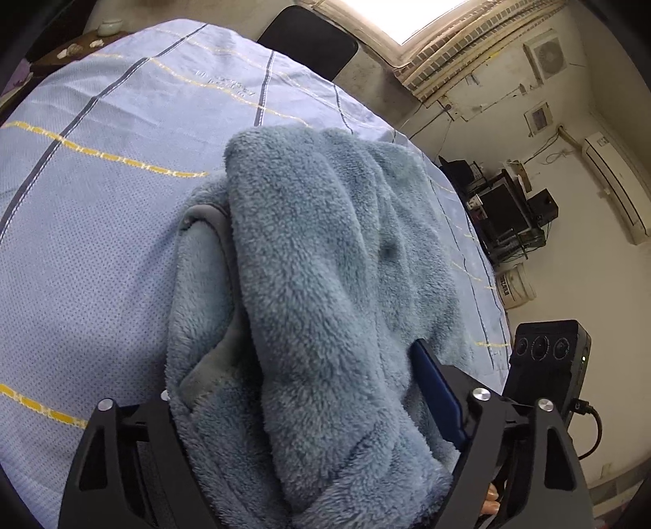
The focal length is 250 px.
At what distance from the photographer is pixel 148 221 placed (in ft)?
0.373

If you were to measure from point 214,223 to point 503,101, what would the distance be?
6.110ft

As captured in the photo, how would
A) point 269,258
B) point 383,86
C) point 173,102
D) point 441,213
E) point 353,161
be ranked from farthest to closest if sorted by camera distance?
point 383,86 > point 441,213 > point 173,102 > point 353,161 > point 269,258

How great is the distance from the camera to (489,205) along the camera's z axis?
1486 mm

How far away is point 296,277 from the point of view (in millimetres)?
62

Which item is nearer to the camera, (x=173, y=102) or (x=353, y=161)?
(x=353, y=161)

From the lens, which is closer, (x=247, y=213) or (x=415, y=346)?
(x=247, y=213)

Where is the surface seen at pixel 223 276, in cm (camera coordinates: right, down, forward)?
(-3.3, -0.1, 7.6)

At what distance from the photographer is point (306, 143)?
79 millimetres

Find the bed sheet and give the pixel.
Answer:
(102, 228)

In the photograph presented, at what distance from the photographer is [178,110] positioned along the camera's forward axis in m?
0.156

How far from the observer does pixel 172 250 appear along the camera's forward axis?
0.390 ft

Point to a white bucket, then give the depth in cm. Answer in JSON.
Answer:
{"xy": [517, 285], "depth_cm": 123.3}

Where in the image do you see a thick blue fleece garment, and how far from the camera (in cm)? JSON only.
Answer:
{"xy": [317, 261], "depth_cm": 6.6}

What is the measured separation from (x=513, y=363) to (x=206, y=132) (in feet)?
1.136

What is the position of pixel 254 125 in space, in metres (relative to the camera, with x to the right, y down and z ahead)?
(-0.074, -0.153, 0.213)

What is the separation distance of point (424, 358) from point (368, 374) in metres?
0.045

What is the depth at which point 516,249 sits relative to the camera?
49.77 inches

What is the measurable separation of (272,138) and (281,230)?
0.033 m

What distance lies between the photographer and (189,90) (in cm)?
17.2
